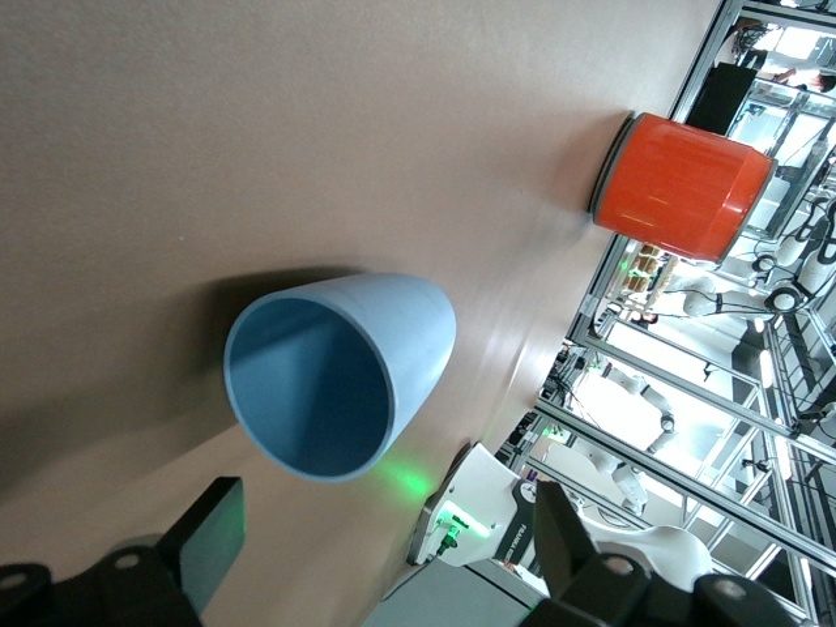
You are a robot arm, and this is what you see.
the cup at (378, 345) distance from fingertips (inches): 2.2
